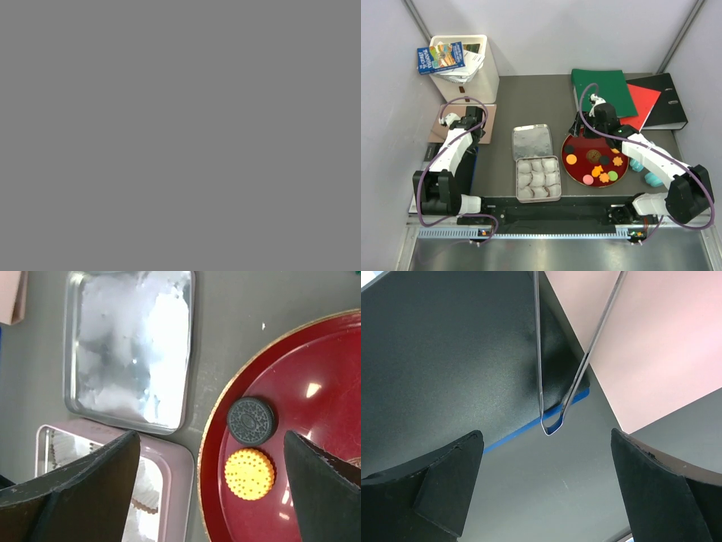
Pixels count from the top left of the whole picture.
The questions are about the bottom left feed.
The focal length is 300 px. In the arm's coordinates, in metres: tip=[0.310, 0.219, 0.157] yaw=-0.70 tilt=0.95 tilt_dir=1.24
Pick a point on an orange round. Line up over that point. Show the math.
Orange round: pixel (249, 473)
Spot straight below the gripper: (278, 419)
Gap right in the picture ≈ -0.026 m
Gap up in the picture ≈ -0.052 m
Picture right, in the arm's axes = (cos(yaw), sin(yaw)) = (cos(-0.70), sin(-0.70)) = (0.765, -0.644)
Picture up, in the arm's axes = (-sin(yaw), cos(yaw)) = (0.644, 0.765)
Move = gap right × picture right + gap up × picture up = -0.026 × (0.765, -0.644) + (-0.052) × (0.644, 0.765) = (-0.053, -0.023) m
New position = tip + move = (0.310, 0.219) + (-0.053, -0.023) = (0.257, 0.196) m
Distance to move = √((-0.053)² + (-0.023)²) = 0.058 m
Lined up to begin with (within 0.02 m)? 0.058 ≥ 0.02, so no
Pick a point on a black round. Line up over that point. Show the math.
Black round: pixel (251, 421)
Spot straight below the gripper: (278, 419)
Gap right in the picture ≈ -0.022 m
Gap up in the picture ≈ -0.003 m
Picture right, in the arm's axes = (cos(yaw), sin(yaw)) = (cos(-0.70), sin(-0.70)) = (0.765, -0.644)
Picture up, in the arm's axes = (-sin(yaw), cos(yaw)) = (0.644, 0.765)
Move = gap right × picture right + gap up × picture up = -0.022 × (0.765, -0.644) + (-0.003) × (0.644, 0.765) = (-0.019, 0.012) m
New position = tip + move = (0.310, 0.219) + (-0.019, 0.012) = (0.291, 0.231) m
Distance to move = √((-0.019)² + 0.012²) = 0.022 m
Lined up to begin with (within 0.02 m)? 0.022 ≥ 0.02, so no
